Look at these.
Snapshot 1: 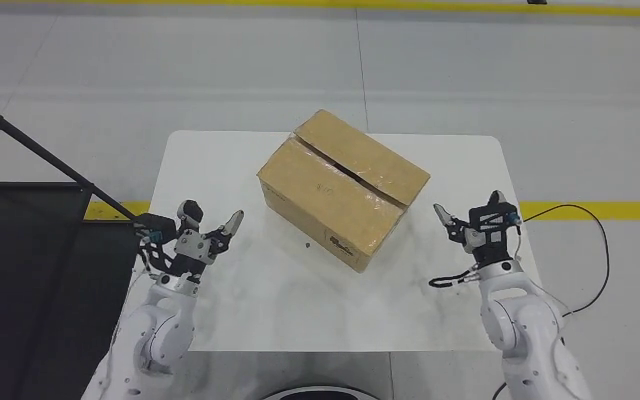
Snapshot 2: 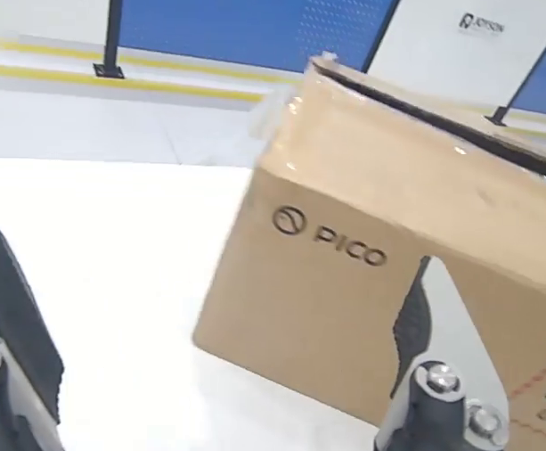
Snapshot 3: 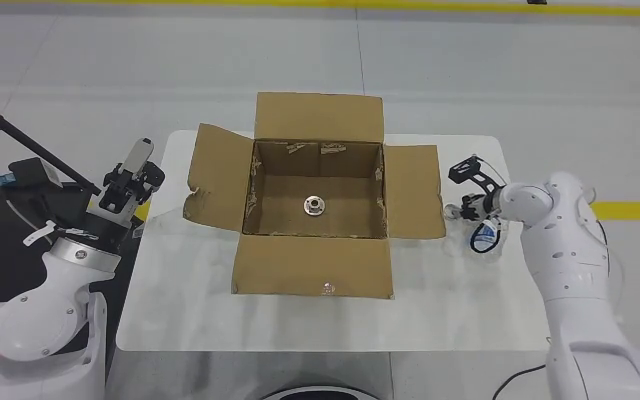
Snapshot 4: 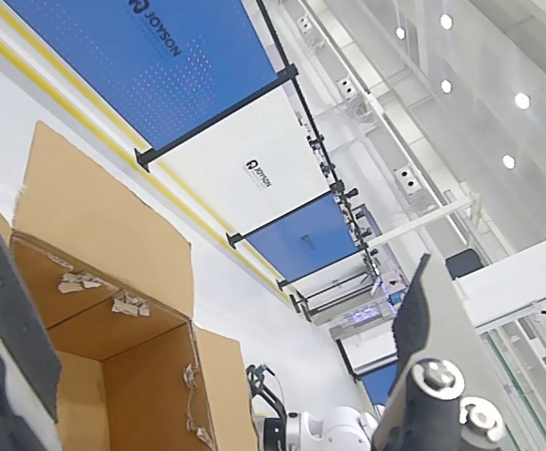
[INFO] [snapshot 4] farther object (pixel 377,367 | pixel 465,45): pixel 465,45
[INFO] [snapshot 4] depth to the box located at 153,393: 0.56 m
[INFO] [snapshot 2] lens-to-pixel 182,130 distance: 1.83 m
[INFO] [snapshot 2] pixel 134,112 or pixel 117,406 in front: pixel 117,406
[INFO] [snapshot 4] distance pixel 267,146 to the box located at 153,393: 2.69 m
